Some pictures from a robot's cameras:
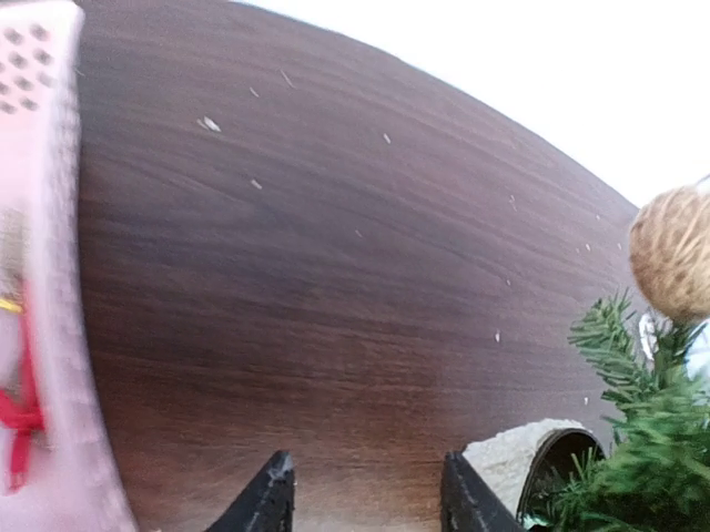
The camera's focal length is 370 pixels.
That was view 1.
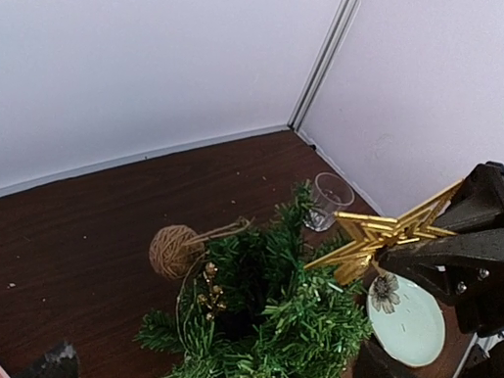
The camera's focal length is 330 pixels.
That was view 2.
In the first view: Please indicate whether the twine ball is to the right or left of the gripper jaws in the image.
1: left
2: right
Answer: 2
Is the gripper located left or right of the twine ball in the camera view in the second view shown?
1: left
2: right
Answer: 2
